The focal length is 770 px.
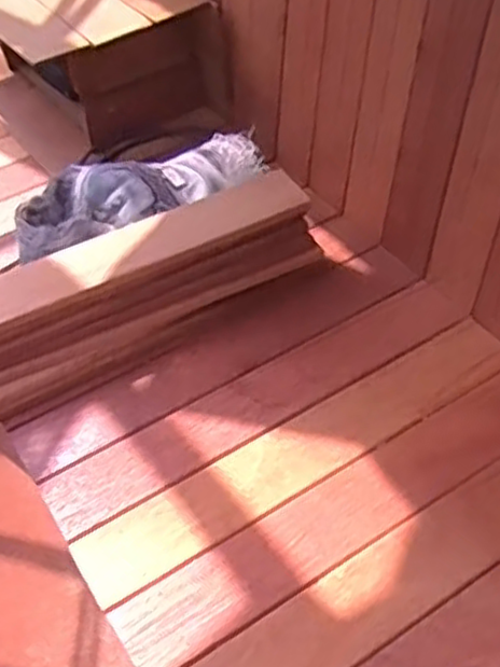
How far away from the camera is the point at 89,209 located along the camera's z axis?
2.694ft

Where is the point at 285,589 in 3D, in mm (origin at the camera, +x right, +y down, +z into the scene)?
(26, 188, 557)

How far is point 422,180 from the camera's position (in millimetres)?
738

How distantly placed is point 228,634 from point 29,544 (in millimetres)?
1104

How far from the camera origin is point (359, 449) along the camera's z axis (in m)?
0.640

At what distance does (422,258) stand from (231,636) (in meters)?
0.417

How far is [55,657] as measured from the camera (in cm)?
136.6

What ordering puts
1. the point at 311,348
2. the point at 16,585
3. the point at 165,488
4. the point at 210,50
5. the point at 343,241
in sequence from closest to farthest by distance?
the point at 165,488, the point at 311,348, the point at 343,241, the point at 210,50, the point at 16,585

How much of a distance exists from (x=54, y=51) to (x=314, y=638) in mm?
664

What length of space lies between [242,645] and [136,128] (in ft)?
2.255

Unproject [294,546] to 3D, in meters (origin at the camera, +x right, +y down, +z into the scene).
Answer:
(0.034, 0.163, 0.581)

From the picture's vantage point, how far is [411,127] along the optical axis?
0.730m

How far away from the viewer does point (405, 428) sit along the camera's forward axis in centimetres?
65.0

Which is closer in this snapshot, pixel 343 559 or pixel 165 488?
pixel 343 559

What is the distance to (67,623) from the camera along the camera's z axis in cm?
141.1

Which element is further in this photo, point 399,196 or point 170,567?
point 399,196

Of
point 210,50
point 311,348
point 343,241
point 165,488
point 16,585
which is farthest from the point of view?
point 16,585

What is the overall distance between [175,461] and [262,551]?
4.33 inches

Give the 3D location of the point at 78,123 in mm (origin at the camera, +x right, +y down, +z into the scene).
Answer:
(-216, -264, 984)

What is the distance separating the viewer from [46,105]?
40.40 inches

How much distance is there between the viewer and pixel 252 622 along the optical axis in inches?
21.38

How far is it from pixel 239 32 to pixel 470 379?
0.506 meters

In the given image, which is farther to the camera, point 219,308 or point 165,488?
point 219,308
